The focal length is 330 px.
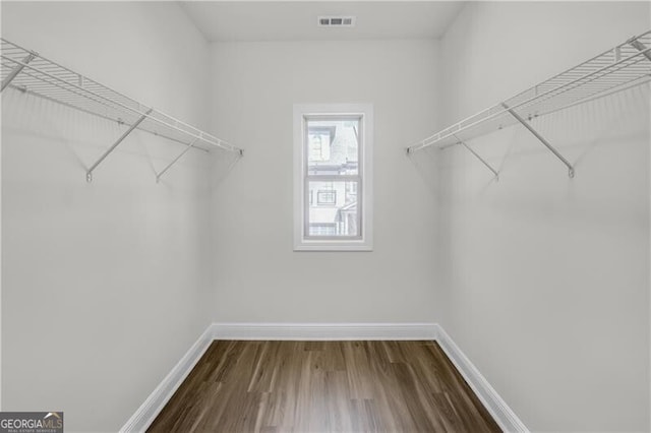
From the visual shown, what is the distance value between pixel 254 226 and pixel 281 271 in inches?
18.7

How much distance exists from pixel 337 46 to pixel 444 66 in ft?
3.04

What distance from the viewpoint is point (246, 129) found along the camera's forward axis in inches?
114

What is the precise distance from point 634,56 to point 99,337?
208 cm

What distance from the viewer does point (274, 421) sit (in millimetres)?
1871

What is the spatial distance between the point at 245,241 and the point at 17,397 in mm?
1893

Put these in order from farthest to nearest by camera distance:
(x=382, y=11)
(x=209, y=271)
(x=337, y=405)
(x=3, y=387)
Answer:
(x=209, y=271) > (x=382, y=11) > (x=337, y=405) > (x=3, y=387)

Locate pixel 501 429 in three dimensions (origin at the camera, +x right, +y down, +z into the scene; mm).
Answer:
(977, 1180, 1817)

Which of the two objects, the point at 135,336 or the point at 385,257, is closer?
the point at 135,336

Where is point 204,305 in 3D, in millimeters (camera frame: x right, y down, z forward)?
(-1028, 759, 2799)

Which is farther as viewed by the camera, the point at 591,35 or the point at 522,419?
the point at 522,419

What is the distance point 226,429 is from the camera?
181 centimetres

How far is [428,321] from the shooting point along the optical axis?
2.95 meters

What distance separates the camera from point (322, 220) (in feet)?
10.3

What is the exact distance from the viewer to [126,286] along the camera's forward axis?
1672 mm

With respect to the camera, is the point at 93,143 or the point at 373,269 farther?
the point at 373,269

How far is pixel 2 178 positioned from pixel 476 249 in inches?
93.2

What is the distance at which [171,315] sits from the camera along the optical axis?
7.13 feet

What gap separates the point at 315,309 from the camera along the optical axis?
2965mm

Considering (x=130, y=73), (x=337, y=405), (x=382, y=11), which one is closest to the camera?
(x=130, y=73)

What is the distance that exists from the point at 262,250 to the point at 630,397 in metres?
2.45

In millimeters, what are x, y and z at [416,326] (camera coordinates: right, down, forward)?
(815, 987, 2938)

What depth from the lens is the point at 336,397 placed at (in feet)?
6.86
